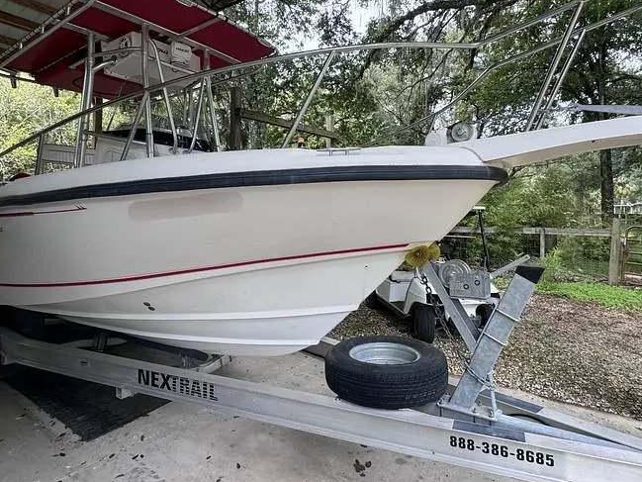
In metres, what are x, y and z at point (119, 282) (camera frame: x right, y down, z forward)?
(-1.11, 0.22, 2.41)

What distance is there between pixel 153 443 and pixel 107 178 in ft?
5.36

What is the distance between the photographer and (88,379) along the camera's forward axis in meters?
2.71

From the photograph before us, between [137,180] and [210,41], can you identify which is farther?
[210,41]

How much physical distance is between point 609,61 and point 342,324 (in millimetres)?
9740

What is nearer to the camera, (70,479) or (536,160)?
(536,160)

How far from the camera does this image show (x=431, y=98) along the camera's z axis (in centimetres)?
918

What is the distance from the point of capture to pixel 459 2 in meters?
7.80

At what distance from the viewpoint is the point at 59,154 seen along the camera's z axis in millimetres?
3900

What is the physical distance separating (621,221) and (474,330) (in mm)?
6639

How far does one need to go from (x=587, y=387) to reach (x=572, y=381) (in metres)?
0.12

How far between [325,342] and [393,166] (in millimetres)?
1931

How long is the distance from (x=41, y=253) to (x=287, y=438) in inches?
73.8

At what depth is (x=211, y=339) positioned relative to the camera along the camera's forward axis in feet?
8.06

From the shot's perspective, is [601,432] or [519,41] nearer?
[601,432]

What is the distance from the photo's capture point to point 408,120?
30.6 feet

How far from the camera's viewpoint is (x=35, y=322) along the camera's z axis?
334 centimetres

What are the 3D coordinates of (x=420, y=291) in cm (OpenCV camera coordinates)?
(103, 50, 462)

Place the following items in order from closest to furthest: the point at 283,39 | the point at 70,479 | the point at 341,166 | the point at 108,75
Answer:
the point at 341,166, the point at 70,479, the point at 108,75, the point at 283,39

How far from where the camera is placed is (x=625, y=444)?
6.50ft

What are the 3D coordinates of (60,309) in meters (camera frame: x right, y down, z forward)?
(-1.66, 0.42, 2.80)

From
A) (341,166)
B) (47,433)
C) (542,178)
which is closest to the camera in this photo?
(341,166)

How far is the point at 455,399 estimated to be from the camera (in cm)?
212
